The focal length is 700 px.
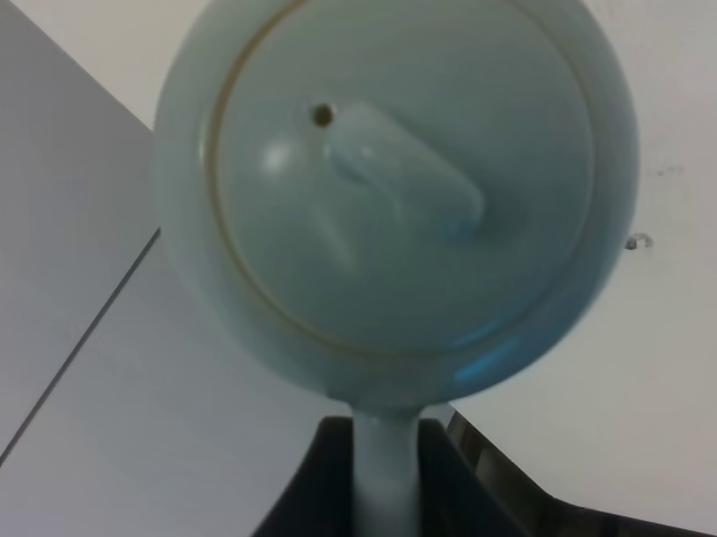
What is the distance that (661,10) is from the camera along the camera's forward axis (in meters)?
0.20

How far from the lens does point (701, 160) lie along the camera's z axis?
0.769 feet

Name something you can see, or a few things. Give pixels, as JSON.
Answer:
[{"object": "pale blue-white teapot", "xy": [396, 188]}]

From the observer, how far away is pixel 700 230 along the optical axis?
0.850ft

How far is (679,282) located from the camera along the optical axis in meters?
0.28

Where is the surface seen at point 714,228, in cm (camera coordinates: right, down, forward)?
(12.9, -1.4, 25.7)

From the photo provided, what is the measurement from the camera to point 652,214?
26.1 centimetres

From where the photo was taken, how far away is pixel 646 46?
20.8 cm

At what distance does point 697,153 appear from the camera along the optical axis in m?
0.23

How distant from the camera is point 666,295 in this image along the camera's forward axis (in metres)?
0.29
